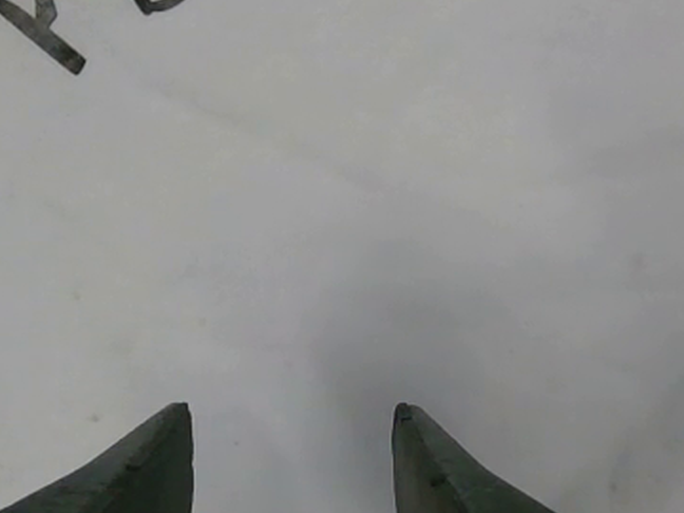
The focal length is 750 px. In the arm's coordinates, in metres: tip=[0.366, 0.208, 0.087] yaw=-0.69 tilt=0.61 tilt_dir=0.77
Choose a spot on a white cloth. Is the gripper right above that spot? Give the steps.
White cloth: at (532, 160)
Spot straight below the gripper: (283, 327)
Gap right in the picture: about 0.071 m
Gap up in the picture: about 0.047 m
Picture right, in the arm's axes = (cos(yaw), sin(yaw)) = (cos(-0.69), sin(-0.69)) = (0.771, -0.637)
Picture up, in the arm's axes = (-sin(yaw), cos(yaw)) = (0.637, 0.771)
Move = gap right * picture right + gap up * picture up = 0.071 * (0.771, -0.637) + 0.047 * (0.637, 0.771) = (0.085, -0.009) m
New position = tip + move = (0.366, 0.208) + (0.085, -0.009) = (0.451, 0.199) m
Length of the move = sqrt(0.085^2 + (-0.009)^2) = 0.085 m
Lined up (within 0.02 m)? 0.085 >= 0.02, so no
